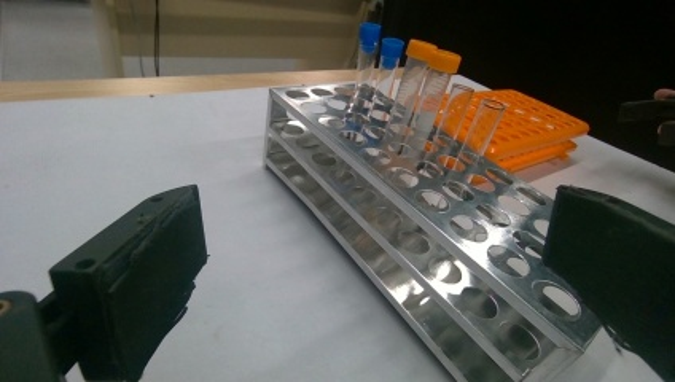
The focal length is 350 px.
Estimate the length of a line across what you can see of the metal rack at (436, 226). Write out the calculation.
Actual size ≈ 23.8 cm
Edges: (323, 86), (569, 364)
Size in pixels = sqrt((569 - 323)^2 + (364 - 86)^2) = 371 px
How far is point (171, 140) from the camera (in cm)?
31.0
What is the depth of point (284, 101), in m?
0.254
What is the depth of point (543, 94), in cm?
115.3
